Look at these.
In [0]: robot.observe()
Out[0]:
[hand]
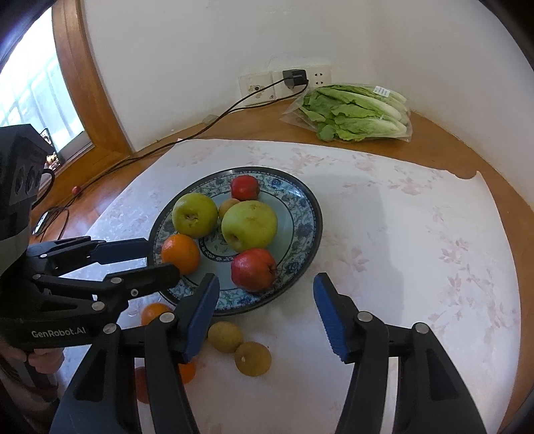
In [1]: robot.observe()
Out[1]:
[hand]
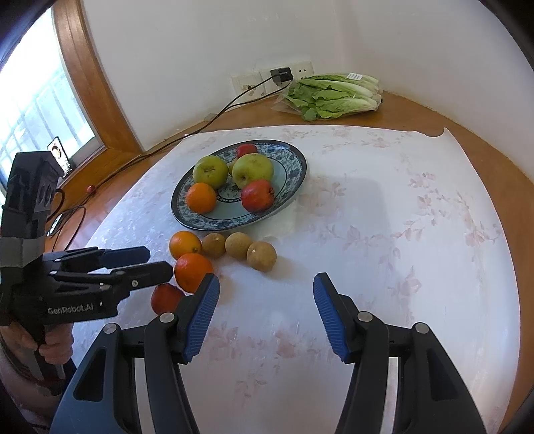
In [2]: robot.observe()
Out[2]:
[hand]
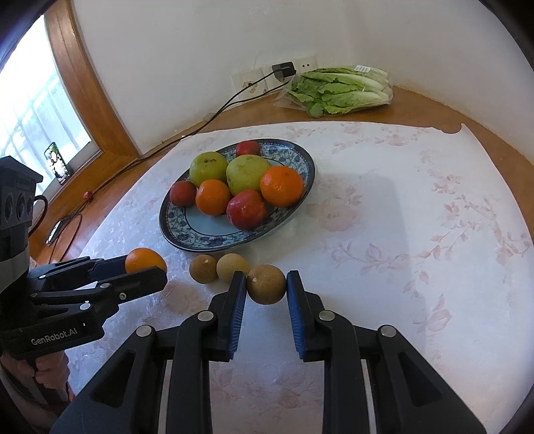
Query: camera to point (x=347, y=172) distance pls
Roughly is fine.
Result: roughly 0.20 metres
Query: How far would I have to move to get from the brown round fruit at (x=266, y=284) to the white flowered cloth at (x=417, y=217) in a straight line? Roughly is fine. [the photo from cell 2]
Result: roughly 0.14 metres
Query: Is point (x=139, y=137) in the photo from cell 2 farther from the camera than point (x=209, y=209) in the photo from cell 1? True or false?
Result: true
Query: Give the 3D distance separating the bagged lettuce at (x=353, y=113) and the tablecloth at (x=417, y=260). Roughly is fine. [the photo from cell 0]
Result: roughly 0.25 metres
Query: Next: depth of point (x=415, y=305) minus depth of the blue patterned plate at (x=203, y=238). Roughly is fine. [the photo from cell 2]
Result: roughly -0.08 metres
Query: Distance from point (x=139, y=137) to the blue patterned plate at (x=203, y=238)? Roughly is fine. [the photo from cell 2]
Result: roughly 0.49 metres
